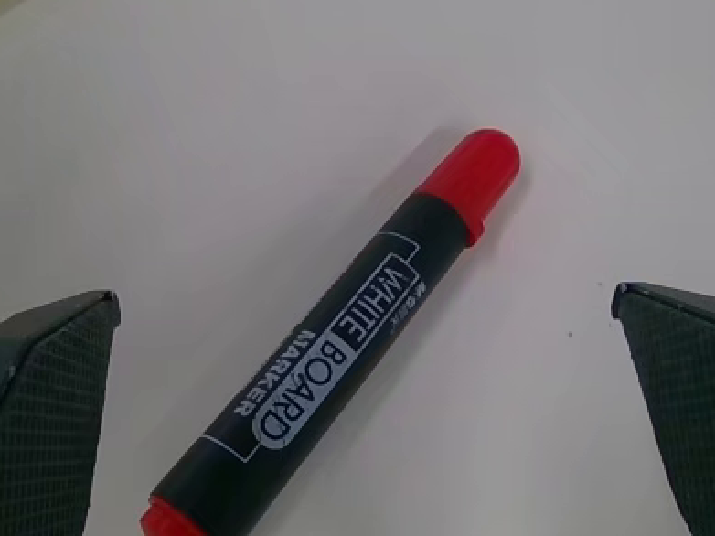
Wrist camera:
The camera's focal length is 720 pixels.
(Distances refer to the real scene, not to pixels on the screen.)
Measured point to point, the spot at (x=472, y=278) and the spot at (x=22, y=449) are 13 cm apart.
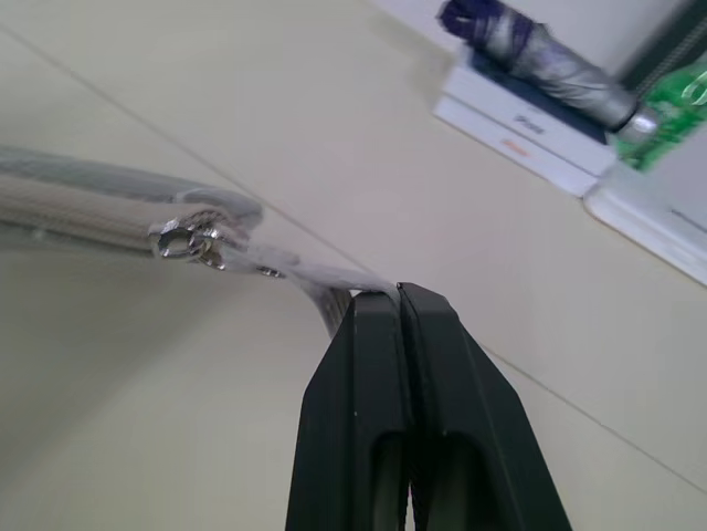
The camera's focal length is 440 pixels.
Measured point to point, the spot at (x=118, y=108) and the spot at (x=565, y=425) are 35 cm apart.
